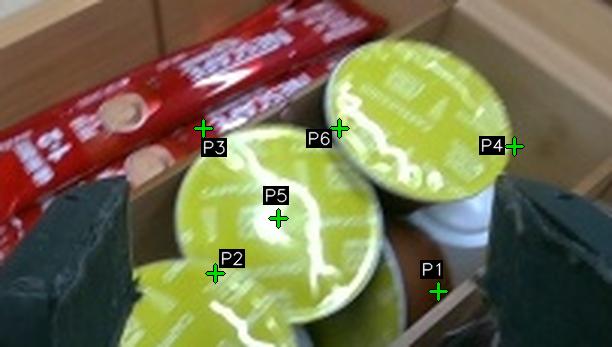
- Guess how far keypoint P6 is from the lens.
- 6.9 inches.
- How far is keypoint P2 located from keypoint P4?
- 4.7 inches.
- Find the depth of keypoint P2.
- 5.8 inches.
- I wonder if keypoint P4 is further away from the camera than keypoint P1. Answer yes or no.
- Yes.
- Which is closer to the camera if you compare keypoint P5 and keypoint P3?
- Keypoint P5.
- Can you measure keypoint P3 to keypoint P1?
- 3.4 inches.
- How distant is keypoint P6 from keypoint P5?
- 1.2 inches.
